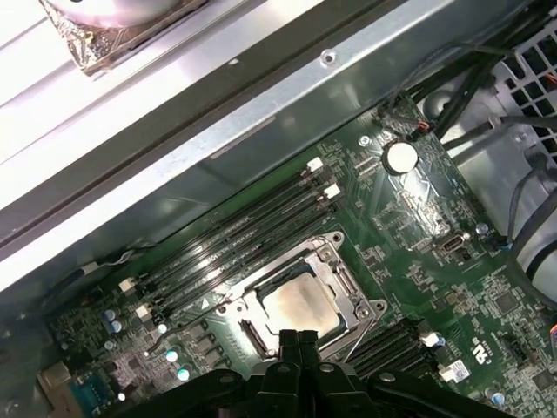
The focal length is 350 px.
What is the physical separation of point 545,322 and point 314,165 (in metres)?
0.191

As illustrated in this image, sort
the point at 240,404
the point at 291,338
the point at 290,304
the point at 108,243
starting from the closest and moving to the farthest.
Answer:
the point at 240,404 → the point at 291,338 → the point at 108,243 → the point at 290,304

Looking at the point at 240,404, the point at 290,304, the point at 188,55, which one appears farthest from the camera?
the point at 188,55

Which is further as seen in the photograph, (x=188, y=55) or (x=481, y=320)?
(x=188, y=55)

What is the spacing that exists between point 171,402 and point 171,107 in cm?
8.2

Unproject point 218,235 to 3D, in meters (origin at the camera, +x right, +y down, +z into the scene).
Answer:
(-0.040, 0.016, 0.240)

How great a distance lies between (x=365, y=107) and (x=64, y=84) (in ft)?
0.767

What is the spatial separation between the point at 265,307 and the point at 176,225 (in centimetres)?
8.1

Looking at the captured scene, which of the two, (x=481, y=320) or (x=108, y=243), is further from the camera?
(x=481, y=320)

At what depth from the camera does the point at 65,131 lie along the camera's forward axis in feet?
0.890

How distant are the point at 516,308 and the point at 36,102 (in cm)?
38.9

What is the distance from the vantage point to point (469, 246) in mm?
236

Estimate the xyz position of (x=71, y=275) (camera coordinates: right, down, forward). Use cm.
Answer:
(-11.4, 3.5, 19.1)

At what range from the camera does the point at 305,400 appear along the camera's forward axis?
104 mm

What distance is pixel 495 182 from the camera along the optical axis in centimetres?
24.9

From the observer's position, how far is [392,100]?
0.215 meters

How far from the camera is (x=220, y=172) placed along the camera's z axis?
0.166 meters

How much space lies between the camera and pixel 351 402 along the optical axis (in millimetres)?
92

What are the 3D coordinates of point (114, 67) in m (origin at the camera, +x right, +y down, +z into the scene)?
(-0.128, -0.115, 0.270)

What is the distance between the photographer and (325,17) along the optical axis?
9.1 centimetres

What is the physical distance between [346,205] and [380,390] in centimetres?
14.9

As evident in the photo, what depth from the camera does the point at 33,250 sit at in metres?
0.094

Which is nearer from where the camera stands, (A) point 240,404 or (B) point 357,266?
(A) point 240,404
